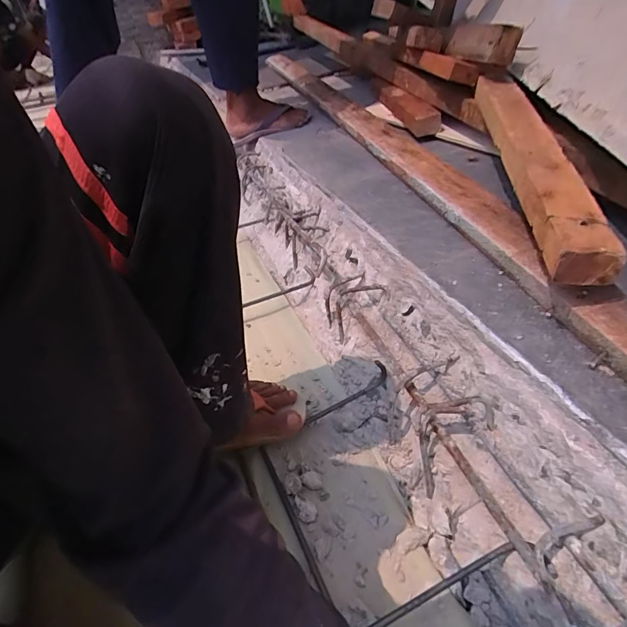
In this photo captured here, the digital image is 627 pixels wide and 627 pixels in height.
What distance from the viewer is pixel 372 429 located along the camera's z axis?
52.4cm

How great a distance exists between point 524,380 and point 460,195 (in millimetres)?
291

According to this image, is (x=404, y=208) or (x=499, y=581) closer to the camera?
(x=499, y=581)

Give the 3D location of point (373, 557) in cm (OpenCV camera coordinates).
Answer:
(6.1, 24.7, 41.7)

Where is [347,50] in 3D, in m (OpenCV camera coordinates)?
(0.093, -0.709, 1.111)

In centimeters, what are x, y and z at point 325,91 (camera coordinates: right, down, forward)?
(3.0, -57.1, 105.9)

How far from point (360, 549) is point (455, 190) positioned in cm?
47.5

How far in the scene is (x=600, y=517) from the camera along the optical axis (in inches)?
13.45

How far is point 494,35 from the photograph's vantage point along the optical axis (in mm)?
648

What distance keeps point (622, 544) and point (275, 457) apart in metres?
0.347

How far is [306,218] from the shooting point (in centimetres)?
76.4

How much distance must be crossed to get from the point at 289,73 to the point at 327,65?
196 mm

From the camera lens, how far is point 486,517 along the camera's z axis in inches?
15.71

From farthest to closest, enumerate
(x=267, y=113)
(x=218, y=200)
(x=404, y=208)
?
(x=267, y=113)
(x=404, y=208)
(x=218, y=200)

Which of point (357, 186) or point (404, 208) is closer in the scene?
point (404, 208)

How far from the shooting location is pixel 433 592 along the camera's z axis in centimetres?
35.5

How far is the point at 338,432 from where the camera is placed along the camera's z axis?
0.533 meters

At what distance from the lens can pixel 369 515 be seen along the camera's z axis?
44.9cm

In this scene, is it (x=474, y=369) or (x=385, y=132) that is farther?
(x=385, y=132)

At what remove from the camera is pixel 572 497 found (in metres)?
0.362

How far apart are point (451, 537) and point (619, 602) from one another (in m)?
0.146

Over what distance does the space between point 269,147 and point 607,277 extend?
78.2 cm

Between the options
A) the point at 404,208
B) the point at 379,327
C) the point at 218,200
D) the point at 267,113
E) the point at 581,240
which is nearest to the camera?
the point at 218,200
